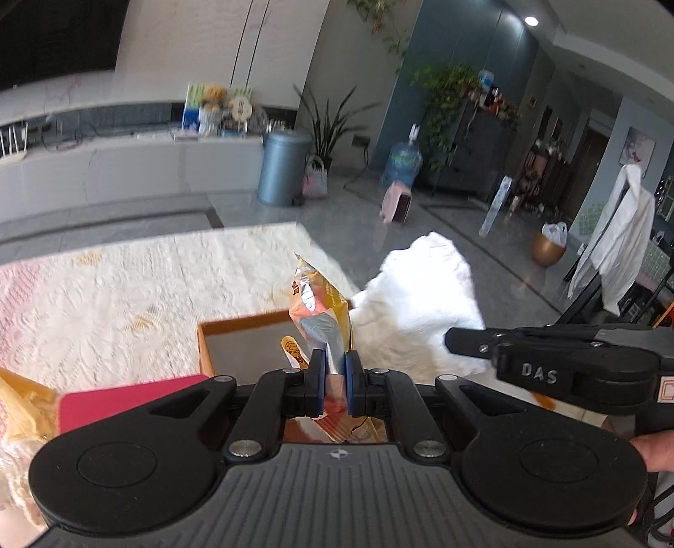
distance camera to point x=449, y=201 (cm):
274.1
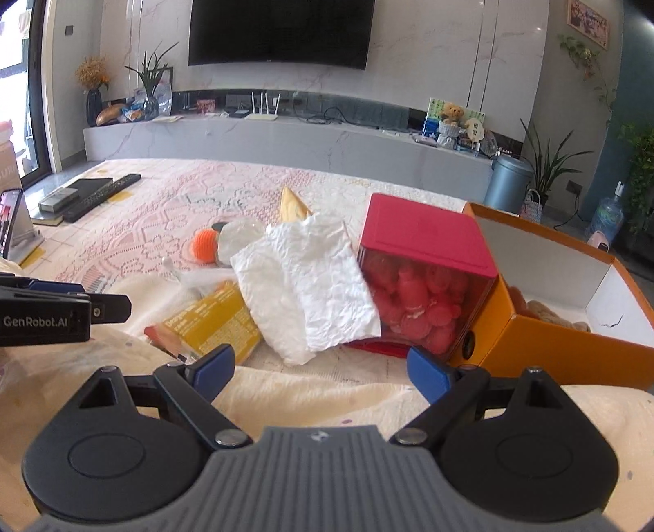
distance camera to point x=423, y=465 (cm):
4.7
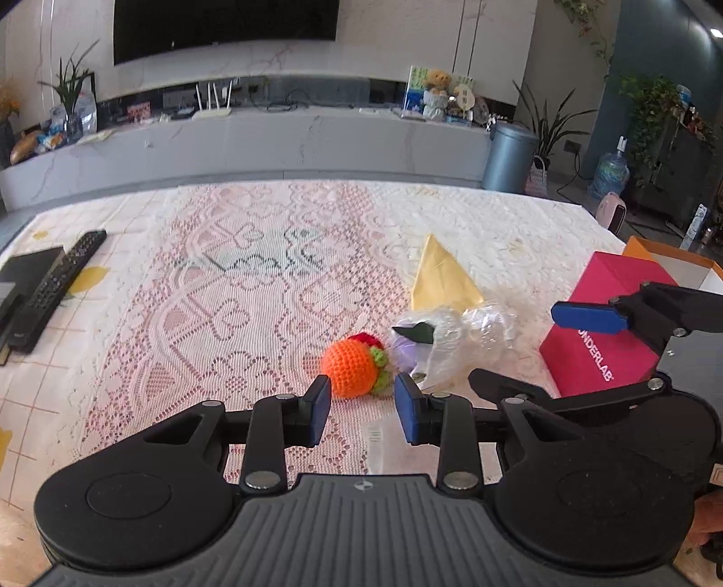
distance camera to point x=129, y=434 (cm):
19.2
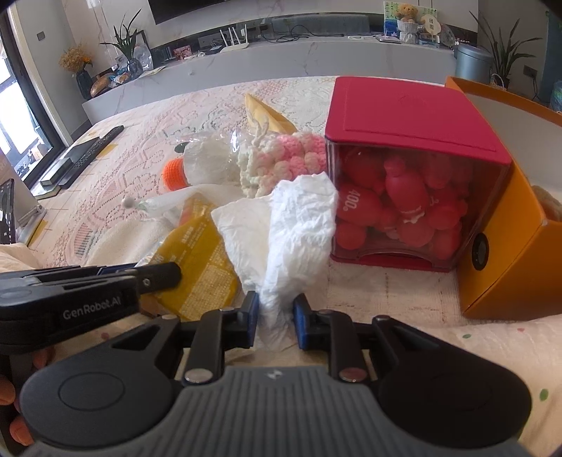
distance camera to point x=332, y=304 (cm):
19.8
